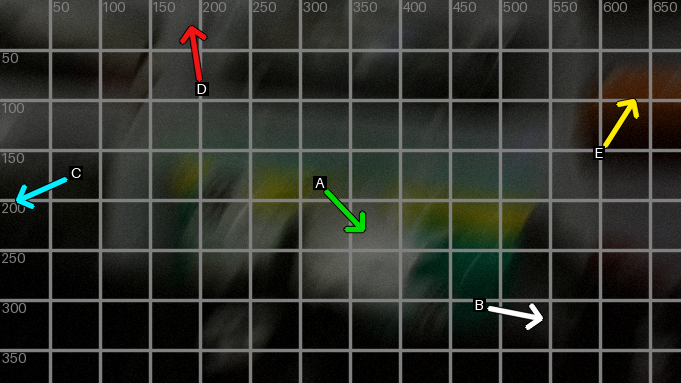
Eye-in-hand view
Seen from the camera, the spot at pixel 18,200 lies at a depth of 415 mm.
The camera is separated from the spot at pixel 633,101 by 282 mm.
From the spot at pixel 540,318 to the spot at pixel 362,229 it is 118 mm.
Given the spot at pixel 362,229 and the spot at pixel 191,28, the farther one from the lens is the spot at pixel 191,28.
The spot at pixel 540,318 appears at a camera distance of 227 mm.
